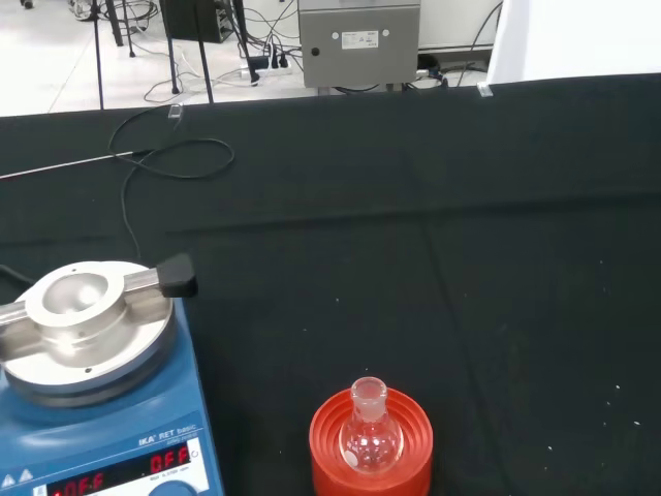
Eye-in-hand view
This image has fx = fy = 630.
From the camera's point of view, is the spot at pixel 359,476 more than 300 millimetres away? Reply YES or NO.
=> YES.
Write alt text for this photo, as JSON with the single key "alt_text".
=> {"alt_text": "A small round glass flask sits in a red-orange holder, to the right of a blue IKA lab machine with a silver metal piece on top, with cables and a grey box in the background."}
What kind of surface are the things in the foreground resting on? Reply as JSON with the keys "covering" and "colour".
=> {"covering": "cloth", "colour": "black"}
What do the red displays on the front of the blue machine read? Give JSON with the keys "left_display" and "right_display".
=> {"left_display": "OFF", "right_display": "OFF"}
